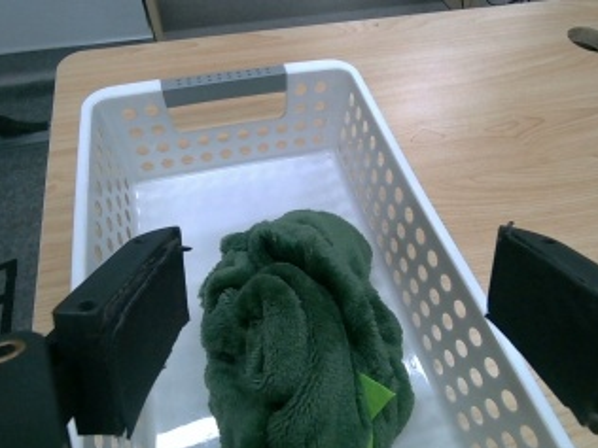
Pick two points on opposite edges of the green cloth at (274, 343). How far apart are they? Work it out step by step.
Actual size ≈ 9.5 cm
Edges: (208, 356), (396, 321)
Size in pixels = √((396 - 208)² + (356 - 321)²) = 191 px
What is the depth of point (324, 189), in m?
0.303
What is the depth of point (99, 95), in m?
0.245
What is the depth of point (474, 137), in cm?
34.6
